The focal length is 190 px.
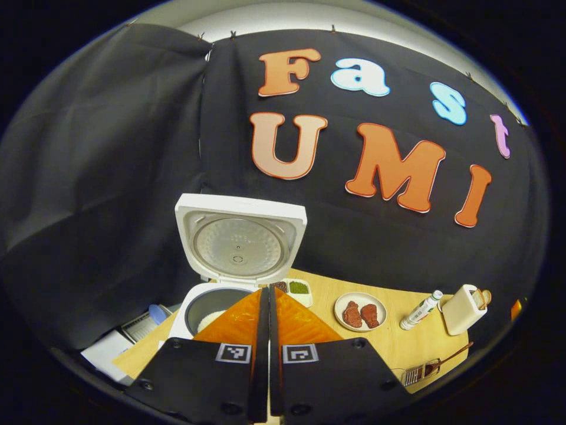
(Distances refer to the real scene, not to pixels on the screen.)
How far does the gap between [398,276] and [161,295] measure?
1.29 meters

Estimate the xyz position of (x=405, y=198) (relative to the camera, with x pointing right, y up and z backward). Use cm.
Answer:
(43.6, 5.9, -56.4)

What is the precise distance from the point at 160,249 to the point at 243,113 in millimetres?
847

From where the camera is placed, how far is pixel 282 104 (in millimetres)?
662

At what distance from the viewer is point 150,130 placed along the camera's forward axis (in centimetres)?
54.6

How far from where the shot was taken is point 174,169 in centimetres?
75.2

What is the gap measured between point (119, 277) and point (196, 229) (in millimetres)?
590

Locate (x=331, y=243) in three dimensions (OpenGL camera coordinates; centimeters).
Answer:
(20.0, -14.2, -74.2)

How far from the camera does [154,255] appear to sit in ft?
2.38

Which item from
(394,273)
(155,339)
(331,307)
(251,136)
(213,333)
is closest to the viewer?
(213,333)

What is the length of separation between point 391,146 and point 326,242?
0.49 meters

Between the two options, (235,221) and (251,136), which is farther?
(251,136)

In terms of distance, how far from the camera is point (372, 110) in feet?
1.69

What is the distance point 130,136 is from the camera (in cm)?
46.1

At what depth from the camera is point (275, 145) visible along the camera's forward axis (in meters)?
0.74

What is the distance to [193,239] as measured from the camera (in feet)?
1.17

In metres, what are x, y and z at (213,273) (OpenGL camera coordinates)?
(-0.172, -0.174, -0.424)

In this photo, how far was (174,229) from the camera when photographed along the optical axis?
84.8cm

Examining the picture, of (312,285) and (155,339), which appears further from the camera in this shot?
(312,285)

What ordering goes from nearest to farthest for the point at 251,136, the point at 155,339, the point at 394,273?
the point at 155,339 → the point at 394,273 → the point at 251,136

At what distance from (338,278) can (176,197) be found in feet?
2.89

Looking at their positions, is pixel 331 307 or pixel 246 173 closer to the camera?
pixel 331 307

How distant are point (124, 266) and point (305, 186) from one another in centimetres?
84.5
